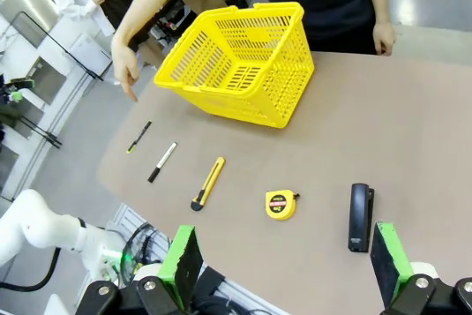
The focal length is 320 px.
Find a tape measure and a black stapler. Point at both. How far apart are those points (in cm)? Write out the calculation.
Tape measure: pixel (280, 200), depth: about 62.8 cm
Black stapler: pixel (362, 193), depth: about 52.3 cm
Difference in the image plane: about 14.1 cm
Depth difference = 62.8 - 52.3 = 10.5 cm
Total distance = sqrt(difference in the image plane^2 + depth difference^2) = sqrt(14.1^2 + 10.5^2) = 17.6 cm
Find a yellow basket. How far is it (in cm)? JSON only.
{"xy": [242, 63], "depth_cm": 93.0}
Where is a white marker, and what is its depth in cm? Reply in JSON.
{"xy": [168, 153], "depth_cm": 88.7}
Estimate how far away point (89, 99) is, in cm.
337.5
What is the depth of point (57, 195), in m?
2.68
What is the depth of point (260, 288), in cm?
56.8
